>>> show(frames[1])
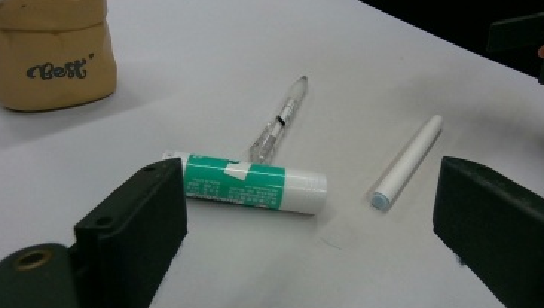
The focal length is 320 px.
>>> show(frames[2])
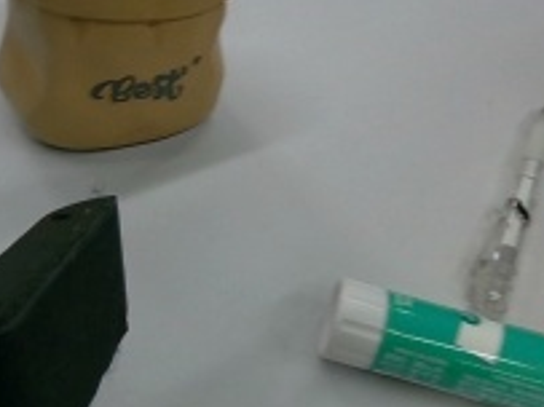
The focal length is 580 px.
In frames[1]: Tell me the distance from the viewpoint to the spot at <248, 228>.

7.4 inches

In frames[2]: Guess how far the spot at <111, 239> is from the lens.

3.6 inches

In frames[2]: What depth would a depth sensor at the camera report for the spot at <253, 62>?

11.0 inches

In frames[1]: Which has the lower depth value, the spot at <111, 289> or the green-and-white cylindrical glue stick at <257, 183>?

the spot at <111, 289>

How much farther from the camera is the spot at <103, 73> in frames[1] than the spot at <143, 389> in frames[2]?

2.8 inches

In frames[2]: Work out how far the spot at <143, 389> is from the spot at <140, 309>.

1.0 inches

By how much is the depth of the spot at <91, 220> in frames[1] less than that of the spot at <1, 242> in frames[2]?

4.9 inches

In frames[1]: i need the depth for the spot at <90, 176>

7.7 inches

